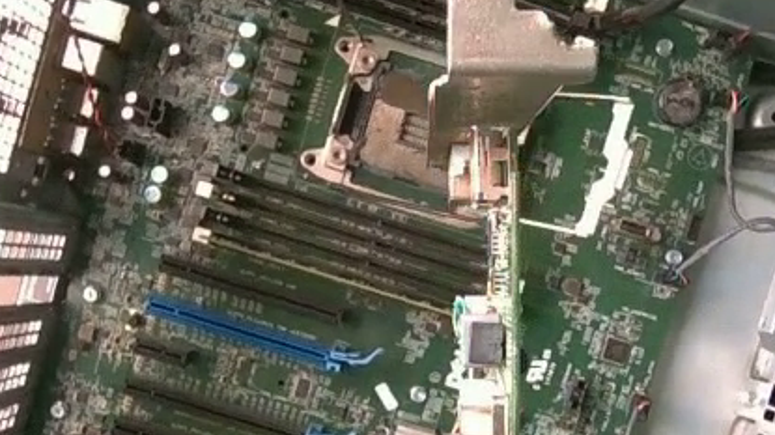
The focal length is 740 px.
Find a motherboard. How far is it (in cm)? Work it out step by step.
Position in the image: (279, 314)
Endpoints: (83, 186), (663, 344)
Size in pixels = sqrt((663 - 83)**2 + (344 - 186)**2) = 601 px
Actual size ~ 28.9 cm
Depth = focal length * actual size / size in pixels = 740 * 28.9 / 601 = 35.6 cm
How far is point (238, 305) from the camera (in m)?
0.35
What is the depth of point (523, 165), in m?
0.35
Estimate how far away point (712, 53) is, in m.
0.35
